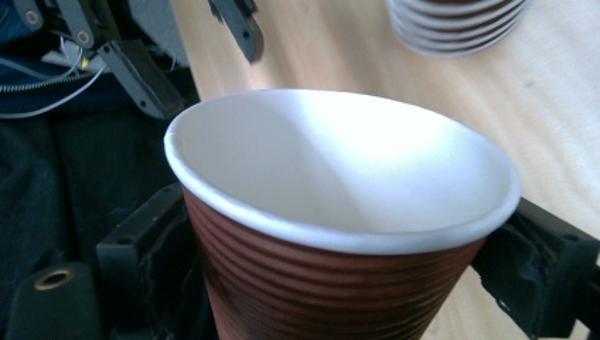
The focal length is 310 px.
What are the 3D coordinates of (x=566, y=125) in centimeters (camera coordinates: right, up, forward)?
(16.2, 2.7, 18.5)

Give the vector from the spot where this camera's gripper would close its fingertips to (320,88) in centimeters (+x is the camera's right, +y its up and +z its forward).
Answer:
(0.8, 7.2, 13.5)

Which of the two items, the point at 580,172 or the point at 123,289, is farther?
the point at 580,172

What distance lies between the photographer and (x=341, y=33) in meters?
0.24

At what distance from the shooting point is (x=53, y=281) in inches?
2.33

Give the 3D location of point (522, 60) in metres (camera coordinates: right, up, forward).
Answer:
(0.143, 0.070, 0.196)

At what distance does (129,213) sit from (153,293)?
0.24 meters

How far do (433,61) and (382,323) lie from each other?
20.2cm

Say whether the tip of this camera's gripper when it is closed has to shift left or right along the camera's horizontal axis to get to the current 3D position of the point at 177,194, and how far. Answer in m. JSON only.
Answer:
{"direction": "left", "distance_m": 0.041}

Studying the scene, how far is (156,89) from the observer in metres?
0.15

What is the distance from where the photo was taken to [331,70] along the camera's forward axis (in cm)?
24.4

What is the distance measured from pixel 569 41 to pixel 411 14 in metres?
0.10

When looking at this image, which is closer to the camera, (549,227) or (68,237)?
(549,227)

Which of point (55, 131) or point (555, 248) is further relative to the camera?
point (55, 131)

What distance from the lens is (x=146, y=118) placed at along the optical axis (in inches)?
11.98

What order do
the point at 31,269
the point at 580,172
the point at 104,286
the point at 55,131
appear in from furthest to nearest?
the point at 55,131 > the point at 31,269 > the point at 580,172 > the point at 104,286

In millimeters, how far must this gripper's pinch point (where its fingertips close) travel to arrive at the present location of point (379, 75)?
149

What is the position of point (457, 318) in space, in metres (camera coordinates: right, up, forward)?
(0.104, -0.097, 0.200)

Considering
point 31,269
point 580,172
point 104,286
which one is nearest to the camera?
point 104,286

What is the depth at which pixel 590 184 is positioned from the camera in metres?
0.18

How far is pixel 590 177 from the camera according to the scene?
0.18 meters

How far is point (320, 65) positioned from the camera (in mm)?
249

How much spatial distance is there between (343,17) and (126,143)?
0.23m

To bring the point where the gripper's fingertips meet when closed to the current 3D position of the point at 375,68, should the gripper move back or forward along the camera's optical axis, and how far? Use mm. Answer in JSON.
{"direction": "forward", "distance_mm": 119}

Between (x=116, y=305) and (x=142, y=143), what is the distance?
0.868 ft

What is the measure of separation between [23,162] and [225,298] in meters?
0.28

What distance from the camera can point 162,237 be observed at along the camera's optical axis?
69 mm
